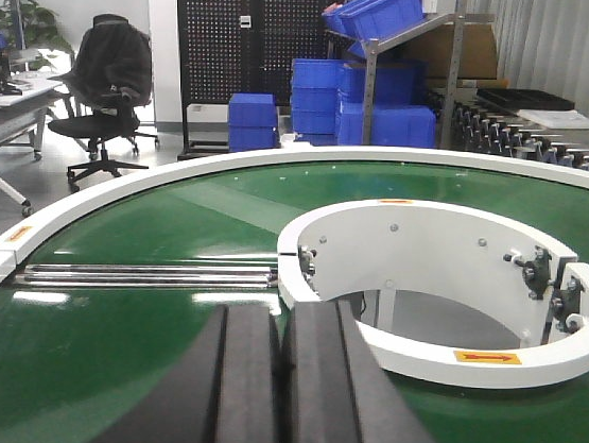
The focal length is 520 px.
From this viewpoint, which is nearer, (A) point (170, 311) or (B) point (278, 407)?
(B) point (278, 407)

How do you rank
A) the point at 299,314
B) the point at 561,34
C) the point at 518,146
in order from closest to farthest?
the point at 299,314 < the point at 518,146 < the point at 561,34

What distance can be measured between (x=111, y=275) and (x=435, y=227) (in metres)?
0.73

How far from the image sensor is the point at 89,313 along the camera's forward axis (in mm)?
844

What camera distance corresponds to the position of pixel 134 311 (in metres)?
0.85

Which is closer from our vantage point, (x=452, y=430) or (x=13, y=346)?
(x=452, y=430)

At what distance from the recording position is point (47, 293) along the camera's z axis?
0.90 m

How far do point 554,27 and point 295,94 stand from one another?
1.63 meters

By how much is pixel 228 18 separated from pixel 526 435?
4.10 metres

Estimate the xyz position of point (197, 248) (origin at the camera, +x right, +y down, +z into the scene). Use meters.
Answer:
(-0.201, 0.055, 1.086)

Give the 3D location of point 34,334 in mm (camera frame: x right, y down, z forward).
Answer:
(-389, 168, 788)

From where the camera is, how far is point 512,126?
250.1 centimetres

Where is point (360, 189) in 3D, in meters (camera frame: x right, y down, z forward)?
(0.184, -0.089, 1.477)

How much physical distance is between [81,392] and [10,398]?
8.4 cm

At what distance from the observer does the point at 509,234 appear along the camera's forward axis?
1135 mm

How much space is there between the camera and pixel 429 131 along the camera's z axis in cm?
257.4

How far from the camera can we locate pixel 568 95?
122.63 inches

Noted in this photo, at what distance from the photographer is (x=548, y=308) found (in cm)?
102.4

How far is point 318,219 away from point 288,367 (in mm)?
1067

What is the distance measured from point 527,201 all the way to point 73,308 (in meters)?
1.14

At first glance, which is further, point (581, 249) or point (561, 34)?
point (561, 34)

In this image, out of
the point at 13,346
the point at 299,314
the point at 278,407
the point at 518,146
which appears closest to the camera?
the point at 278,407

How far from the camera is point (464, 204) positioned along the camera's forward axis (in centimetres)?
138.3
